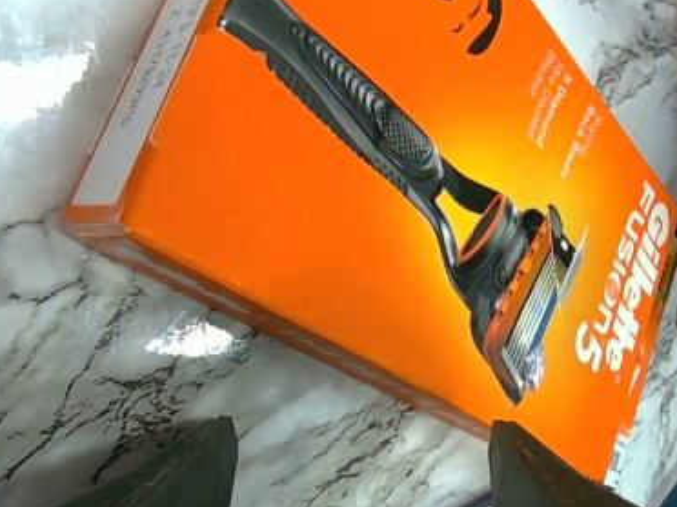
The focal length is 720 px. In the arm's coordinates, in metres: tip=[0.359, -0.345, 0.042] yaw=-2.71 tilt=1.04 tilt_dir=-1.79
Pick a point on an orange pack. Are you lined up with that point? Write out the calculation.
Orange pack: pixel (355, 149)
Spot straight below the gripper: (288, 420)
Error right in the picture: about -0.001 m
Error up in the picture: about 0.059 m
Picture right, in the arm's axes = (cos(yaw), sin(yaw)) = (cos(-2.71), sin(-2.71)) = (-0.908, -0.418)
Picture up, in the arm's axes = (-sin(yaw), cos(yaw)) = (0.418, -0.908)
Move = error right * picture right + error up * picture up = -0.001 * (-0.908, -0.418) + 0.059 * (0.418, -0.908) = (0.026, -0.053) m
Target = tip + move = (0.359, -0.345) + (0.026, -0.053) = (0.385, -0.398) m
Distance to move = sqrt(0.026^2 + (-0.053)^2) = 0.059 m
Lined up (within 0.02 m)? 0.059 >= 0.02, so no
